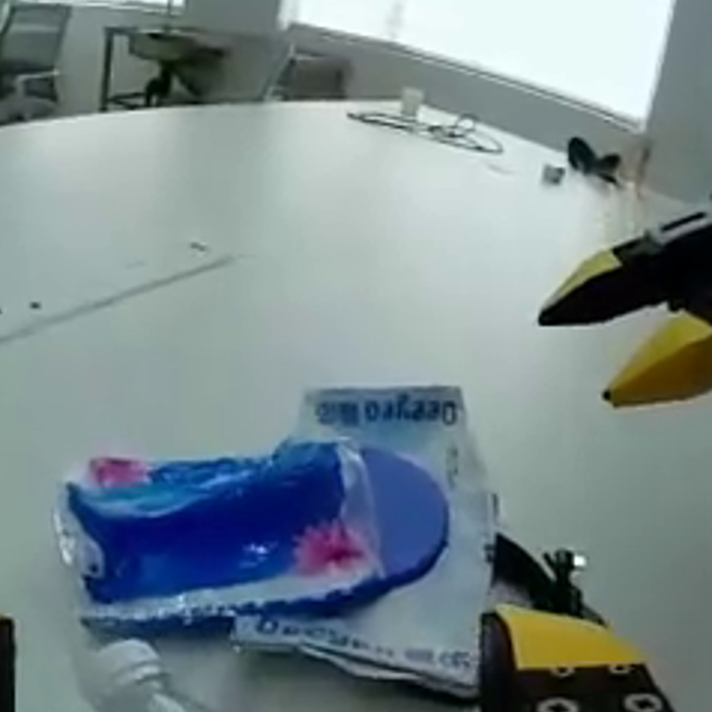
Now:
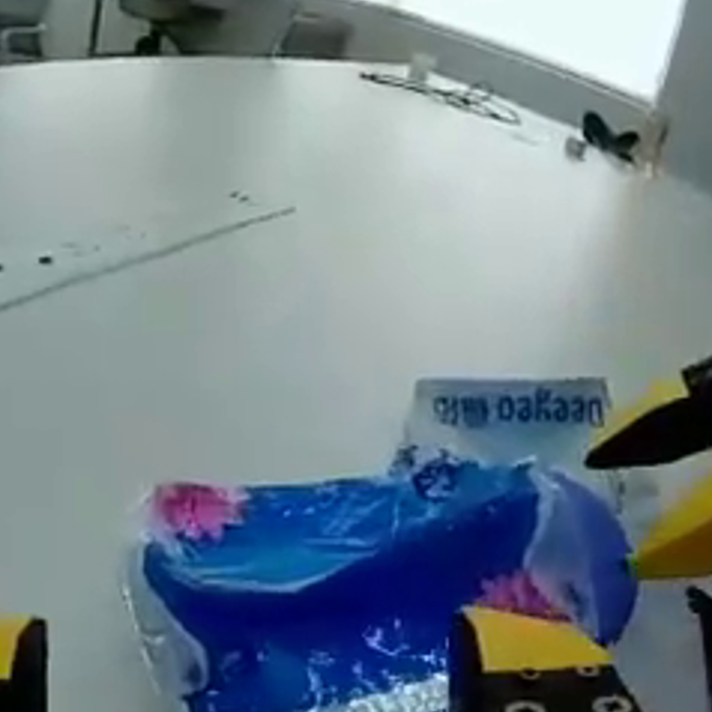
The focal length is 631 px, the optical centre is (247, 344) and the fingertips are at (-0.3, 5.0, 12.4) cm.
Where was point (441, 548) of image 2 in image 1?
[264, 499]
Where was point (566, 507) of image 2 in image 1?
[367, 474]
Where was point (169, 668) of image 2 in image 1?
[78, 567]
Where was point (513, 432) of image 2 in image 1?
[376, 428]
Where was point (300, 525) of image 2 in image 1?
[187, 482]
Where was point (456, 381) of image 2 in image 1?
[339, 390]
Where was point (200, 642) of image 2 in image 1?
[100, 547]
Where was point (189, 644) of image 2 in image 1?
[92, 548]
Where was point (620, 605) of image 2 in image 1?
[425, 554]
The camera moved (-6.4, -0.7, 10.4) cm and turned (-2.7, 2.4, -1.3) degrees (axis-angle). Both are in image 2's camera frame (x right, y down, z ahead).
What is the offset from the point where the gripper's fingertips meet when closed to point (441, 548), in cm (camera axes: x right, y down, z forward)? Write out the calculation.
Match in image 1: (264, 499)
Lens distortion: large, but it has little effect on this depth
Without the rotation = (264, 499) rotated by (2.7, -2.4, 1.3) degrees = (234, 468)
Shift in x = 234 − 441 = -207 px
Pixels from centre = 234 − 247 = -13 px
Depth = (focal length × move right − pixels from centre × move ahead) / shift = (631 × (-6.4) − (-13) × 10.4) / (-207) = (-4038.4 − (-135.2)) / (-207) = -3903.2 / (-207) = 18.9 cm
Right of the camera ≈ 6.2 cm
Down from the camera ≈ 6.6 cm
Offset = (right, down, depth) − fingertips = (6.2, 6.6, 18.9) − (-0.3, 5.0, 12.4) = (6.5, 1.6, 6.5) cm
Would the fingertips close on that exact spot? no
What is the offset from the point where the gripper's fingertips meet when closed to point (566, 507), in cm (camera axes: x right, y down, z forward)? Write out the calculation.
Match in image 1: (367, 474)
Lens distortion: too large to triangulate
Estimated depth ≈ 18.9 cm
Right of the camera ≈ 10.8 cm
Down from the camera ≈ 5.5 cm
Offset = (right, down, depth) − fingertips = (10.8, 5.5, 18.9) − (-0.3, 5.0, 12.4) = (11.1, 0.5, 6.5) cm
Would the fingertips close on that exact spot? no
